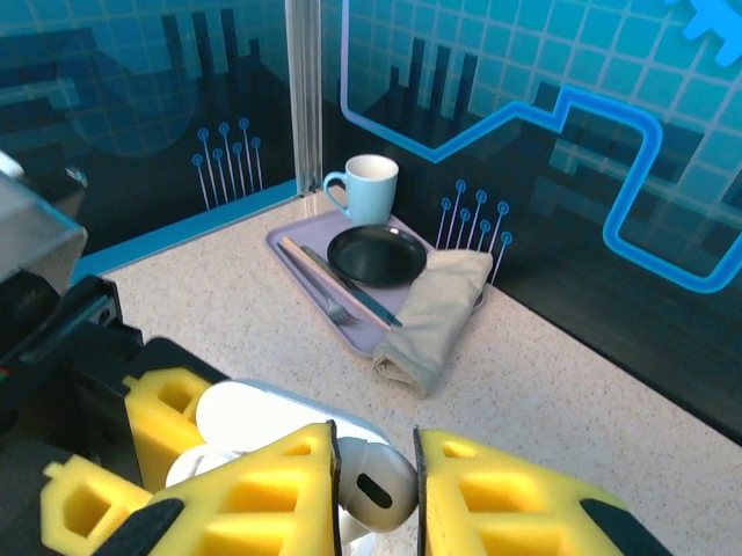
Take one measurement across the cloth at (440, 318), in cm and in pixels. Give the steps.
True size: about 8.3 cm
Edge pixels: (406, 301), (460, 328)
Size in the image = sqrt((460 - 406)^2 + (328 - 301)^2) = 60 px
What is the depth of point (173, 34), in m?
0.621
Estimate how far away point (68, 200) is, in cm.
10.9
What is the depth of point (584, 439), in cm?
49.8
